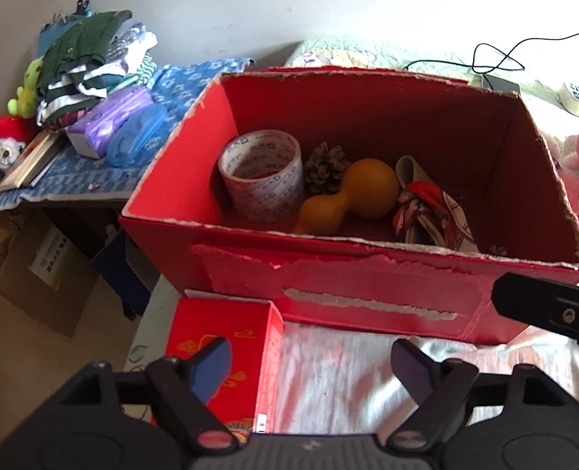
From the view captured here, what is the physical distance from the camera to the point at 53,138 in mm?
595

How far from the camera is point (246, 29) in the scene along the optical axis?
0.657 metres

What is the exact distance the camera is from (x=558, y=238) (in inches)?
6.26

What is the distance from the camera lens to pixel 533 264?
136 millimetres

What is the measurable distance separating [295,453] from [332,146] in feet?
1.044

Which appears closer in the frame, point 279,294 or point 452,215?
point 279,294

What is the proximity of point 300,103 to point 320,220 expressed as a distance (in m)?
0.119

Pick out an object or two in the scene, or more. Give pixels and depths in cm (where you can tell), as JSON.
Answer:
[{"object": "open red cardboard box", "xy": [259, 274], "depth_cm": 20.4}, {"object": "flat red carton", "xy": [236, 344]}]

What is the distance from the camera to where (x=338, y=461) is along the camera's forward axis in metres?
0.050

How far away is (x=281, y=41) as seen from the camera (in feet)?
2.196

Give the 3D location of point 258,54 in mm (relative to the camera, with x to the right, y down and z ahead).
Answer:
(-81, -435, 710)

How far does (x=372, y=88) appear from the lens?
27.2 cm

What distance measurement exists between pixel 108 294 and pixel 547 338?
1437mm

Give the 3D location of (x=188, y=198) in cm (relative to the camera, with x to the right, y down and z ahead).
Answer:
(-8.7, -3.2, 27.6)

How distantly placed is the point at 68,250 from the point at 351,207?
4.153ft

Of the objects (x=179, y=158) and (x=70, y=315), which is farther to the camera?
(x=70, y=315)

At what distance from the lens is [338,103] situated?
0.965 ft

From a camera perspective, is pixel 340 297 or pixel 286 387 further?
pixel 286 387
